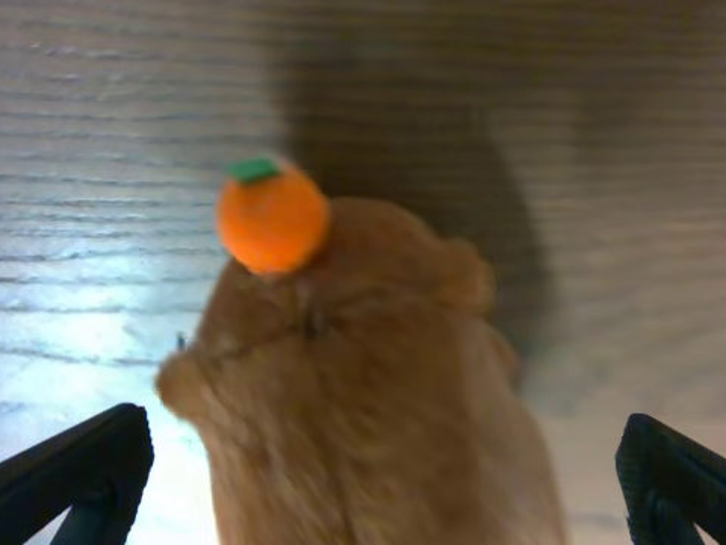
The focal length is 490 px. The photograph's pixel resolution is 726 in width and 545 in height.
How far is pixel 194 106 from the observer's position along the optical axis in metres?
0.128

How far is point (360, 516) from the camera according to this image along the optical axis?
80 millimetres

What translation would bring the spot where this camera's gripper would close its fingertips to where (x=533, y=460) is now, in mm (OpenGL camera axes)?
(32, -4, -4)

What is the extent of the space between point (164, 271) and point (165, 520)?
0.090 m

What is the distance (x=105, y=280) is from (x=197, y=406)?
0.207 ft

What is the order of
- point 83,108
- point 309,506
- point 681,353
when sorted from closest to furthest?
point 309,506, point 83,108, point 681,353

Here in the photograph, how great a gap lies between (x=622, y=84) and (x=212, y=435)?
5.46 inches

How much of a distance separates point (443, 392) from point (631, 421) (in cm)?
3.6

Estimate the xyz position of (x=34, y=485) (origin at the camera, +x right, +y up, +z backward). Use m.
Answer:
(-0.045, -0.029, -0.067)

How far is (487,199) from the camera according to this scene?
0.469ft

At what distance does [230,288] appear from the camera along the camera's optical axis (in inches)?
4.14

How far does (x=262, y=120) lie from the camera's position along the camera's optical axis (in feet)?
0.427

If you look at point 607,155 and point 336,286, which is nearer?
point 336,286

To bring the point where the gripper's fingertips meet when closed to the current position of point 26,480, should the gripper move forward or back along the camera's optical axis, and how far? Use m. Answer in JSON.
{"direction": "back", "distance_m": 0.029}

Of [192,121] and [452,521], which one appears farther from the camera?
[192,121]

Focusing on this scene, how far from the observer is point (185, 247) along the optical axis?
139 millimetres

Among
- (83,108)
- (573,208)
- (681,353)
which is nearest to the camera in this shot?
(83,108)

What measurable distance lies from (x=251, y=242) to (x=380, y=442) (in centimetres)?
4.4

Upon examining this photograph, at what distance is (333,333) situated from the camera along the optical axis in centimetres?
9.1

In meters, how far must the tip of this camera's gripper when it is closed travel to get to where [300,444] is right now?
0.018

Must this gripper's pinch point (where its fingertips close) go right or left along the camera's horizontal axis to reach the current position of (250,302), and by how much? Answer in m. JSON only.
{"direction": "left", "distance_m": 0.025}

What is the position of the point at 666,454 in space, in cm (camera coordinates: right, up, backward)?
(4.9, -3.0, -7.8)

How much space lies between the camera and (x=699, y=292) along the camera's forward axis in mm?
160

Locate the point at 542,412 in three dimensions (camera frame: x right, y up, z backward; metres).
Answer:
(0.063, -0.049, -0.170)

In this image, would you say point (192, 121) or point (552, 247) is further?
point (552, 247)

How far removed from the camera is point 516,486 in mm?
91

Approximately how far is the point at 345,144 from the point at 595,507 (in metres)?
0.167
